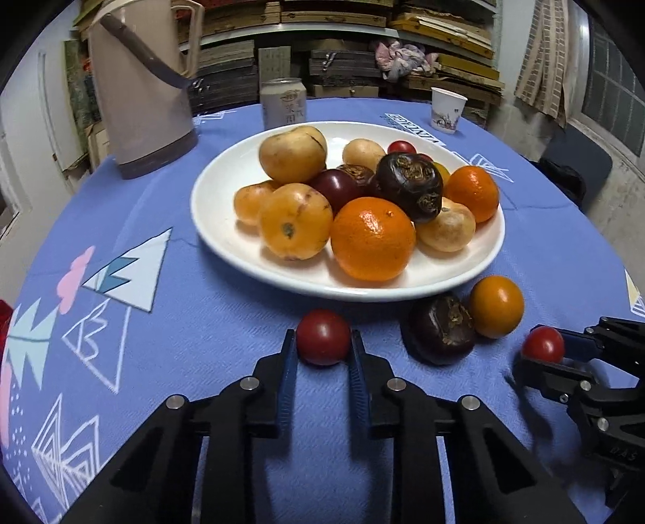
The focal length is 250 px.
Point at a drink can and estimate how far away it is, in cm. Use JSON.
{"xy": [282, 103], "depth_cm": 27.1}
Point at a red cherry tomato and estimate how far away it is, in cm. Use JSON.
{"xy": [323, 335], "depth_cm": 11.1}
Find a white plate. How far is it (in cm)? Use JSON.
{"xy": [210, 226], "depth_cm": 14.6}
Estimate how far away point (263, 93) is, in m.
0.266
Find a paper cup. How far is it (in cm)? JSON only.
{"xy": [448, 110], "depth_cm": 34.5}
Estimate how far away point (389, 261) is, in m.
0.124
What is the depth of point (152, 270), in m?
0.163
